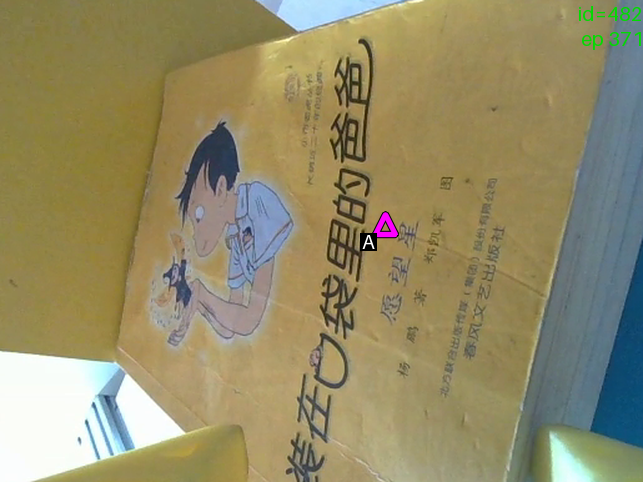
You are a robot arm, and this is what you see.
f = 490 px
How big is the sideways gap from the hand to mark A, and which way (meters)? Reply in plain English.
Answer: From here, 0.001 m left.
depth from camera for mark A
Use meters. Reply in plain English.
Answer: Around 0.121 m.
